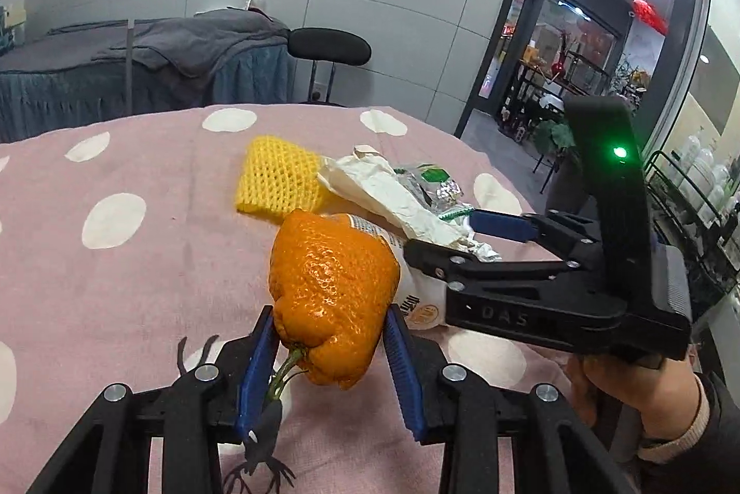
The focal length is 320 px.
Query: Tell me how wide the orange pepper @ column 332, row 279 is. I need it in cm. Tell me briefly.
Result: 4.4 cm, roughly.
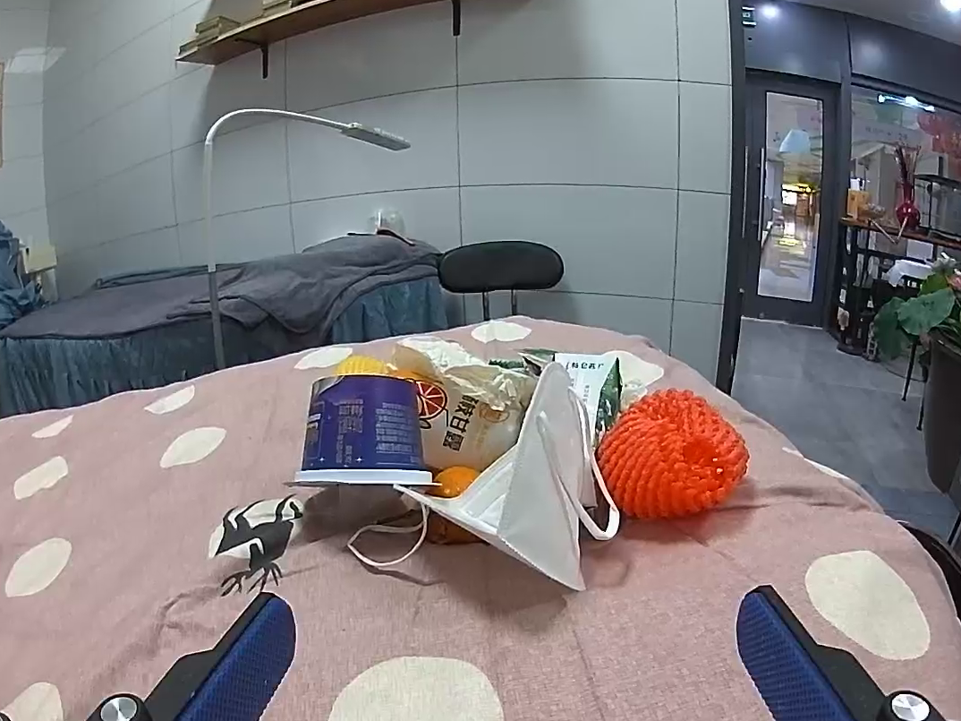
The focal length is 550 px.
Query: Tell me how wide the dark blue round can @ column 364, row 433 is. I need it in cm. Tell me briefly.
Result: 6.5 cm, roughly.
